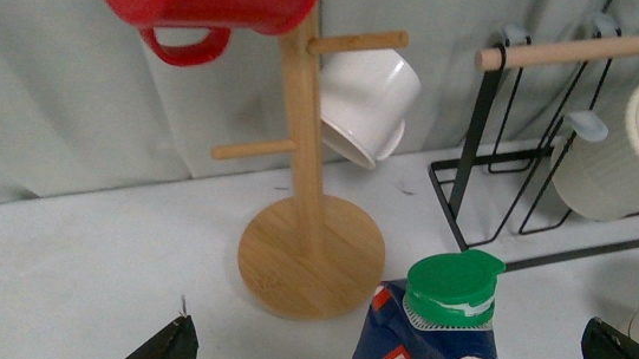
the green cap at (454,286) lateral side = right
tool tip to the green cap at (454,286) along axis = 49 millimeters
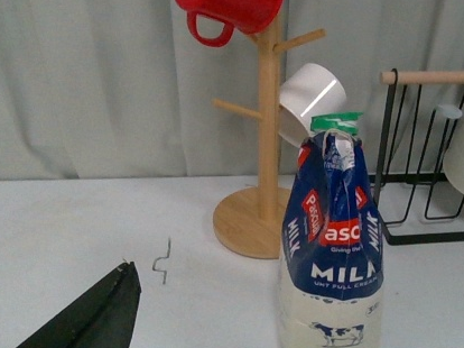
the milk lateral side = right
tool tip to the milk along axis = 131 millimeters
